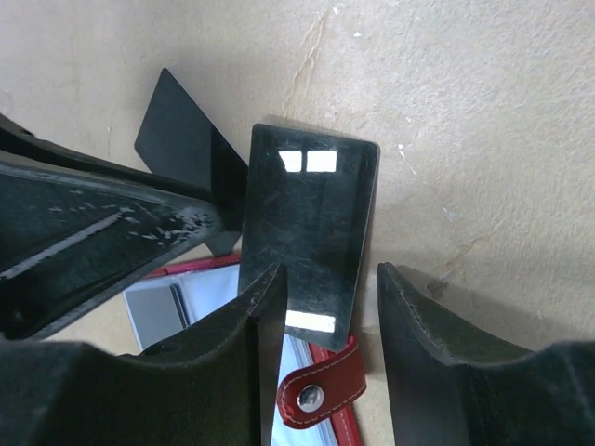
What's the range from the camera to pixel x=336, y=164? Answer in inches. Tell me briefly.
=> Pixel x=336, y=164 has a depth from the camera of 5.7 inches.
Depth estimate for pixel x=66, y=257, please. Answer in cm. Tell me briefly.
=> Measured from the camera, pixel x=66, y=257 is 14.7 centimeters away.
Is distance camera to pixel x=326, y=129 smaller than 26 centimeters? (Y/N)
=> Y
